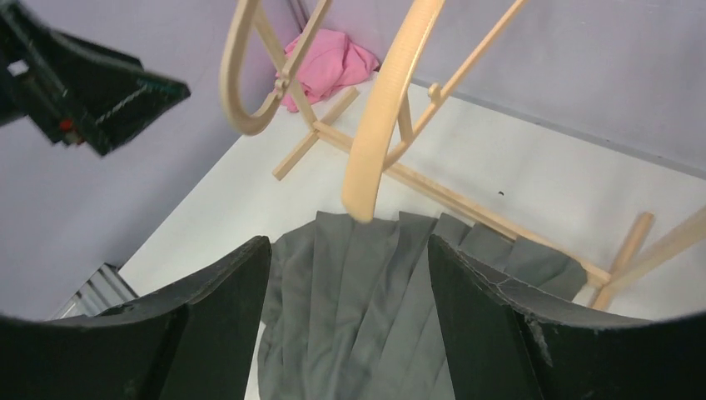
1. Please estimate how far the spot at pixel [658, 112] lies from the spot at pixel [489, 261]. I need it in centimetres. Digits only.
35
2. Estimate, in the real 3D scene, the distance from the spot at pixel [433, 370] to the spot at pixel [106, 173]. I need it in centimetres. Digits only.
69
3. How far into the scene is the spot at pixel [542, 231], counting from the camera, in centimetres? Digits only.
58
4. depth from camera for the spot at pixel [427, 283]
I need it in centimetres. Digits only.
56
